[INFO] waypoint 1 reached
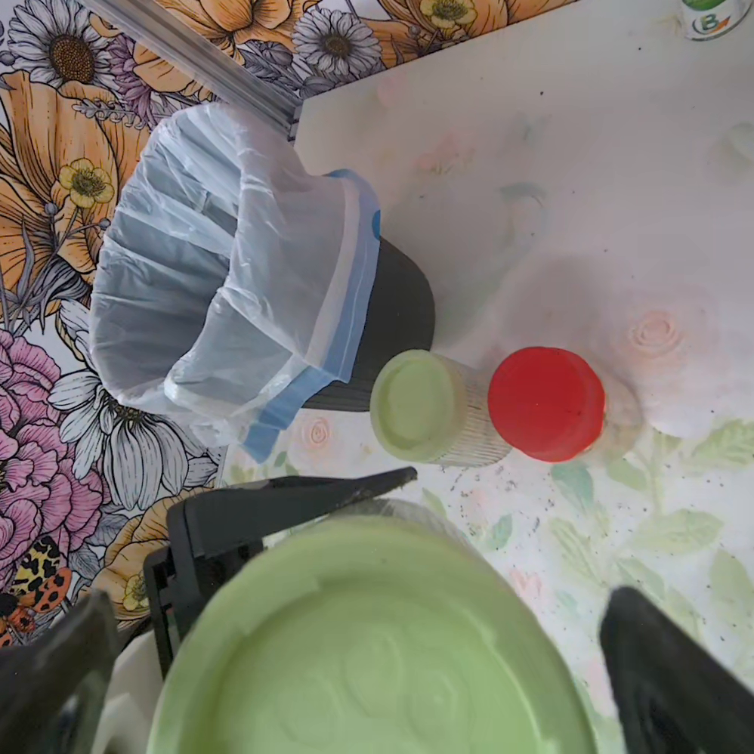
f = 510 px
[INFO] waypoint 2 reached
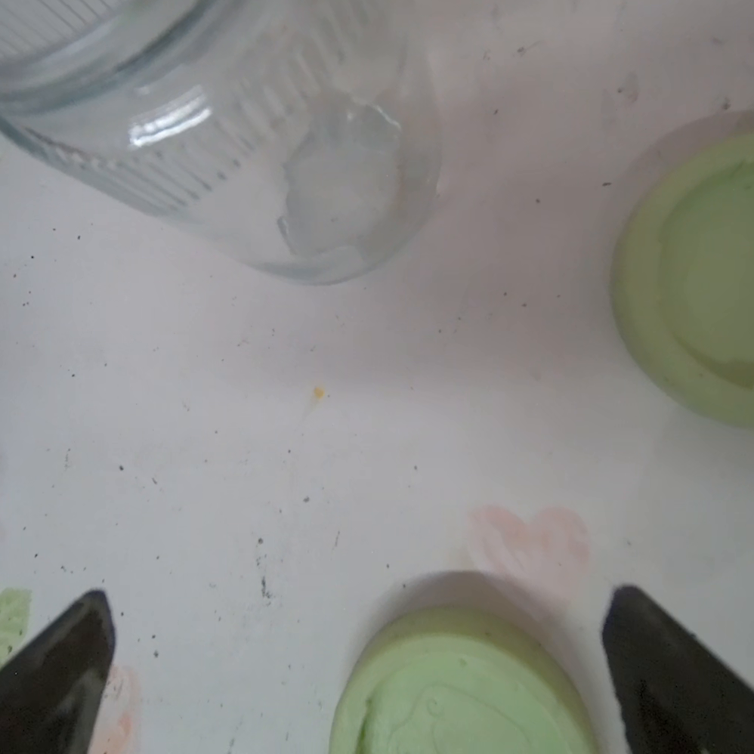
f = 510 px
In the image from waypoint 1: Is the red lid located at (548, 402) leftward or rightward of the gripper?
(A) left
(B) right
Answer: B
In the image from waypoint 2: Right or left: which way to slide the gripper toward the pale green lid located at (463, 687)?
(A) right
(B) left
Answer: A
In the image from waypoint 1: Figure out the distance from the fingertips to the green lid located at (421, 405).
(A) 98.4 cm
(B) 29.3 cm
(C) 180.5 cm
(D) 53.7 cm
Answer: B
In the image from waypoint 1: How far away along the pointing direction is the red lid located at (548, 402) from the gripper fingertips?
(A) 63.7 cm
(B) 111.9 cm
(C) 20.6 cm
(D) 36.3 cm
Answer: C
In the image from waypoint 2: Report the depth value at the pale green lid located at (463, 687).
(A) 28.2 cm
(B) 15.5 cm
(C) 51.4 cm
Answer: B
